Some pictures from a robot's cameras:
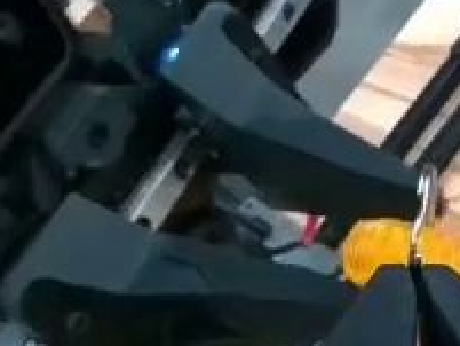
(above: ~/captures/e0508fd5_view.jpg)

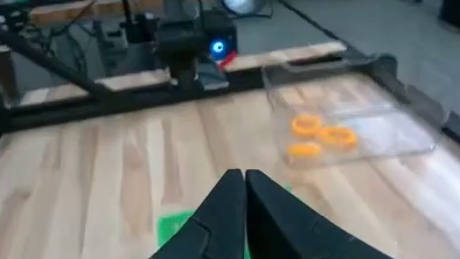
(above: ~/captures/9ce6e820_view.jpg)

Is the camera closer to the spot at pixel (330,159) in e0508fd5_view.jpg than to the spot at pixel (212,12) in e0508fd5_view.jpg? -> Yes.
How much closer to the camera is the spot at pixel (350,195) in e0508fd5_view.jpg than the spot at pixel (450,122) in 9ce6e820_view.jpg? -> 42.5 centimetres.
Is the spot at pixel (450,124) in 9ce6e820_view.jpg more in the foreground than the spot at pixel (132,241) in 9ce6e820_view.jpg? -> No.
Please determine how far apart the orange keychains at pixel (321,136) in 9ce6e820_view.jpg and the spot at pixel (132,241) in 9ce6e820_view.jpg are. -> 32.5 centimetres.
